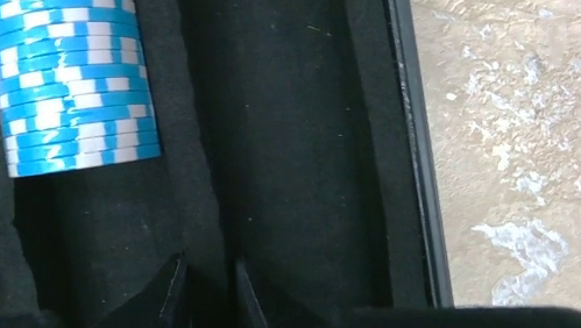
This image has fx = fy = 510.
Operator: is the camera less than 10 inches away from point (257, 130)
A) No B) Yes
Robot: B) Yes
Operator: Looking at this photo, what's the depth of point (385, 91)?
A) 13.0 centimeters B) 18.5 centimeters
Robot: A) 13.0 centimeters
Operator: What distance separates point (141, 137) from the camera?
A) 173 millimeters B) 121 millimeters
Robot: B) 121 millimeters
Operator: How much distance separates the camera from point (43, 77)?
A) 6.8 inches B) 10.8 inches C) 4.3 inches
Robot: C) 4.3 inches
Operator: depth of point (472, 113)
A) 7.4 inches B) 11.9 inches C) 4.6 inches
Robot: A) 7.4 inches
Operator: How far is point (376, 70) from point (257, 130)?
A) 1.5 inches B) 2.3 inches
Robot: A) 1.5 inches
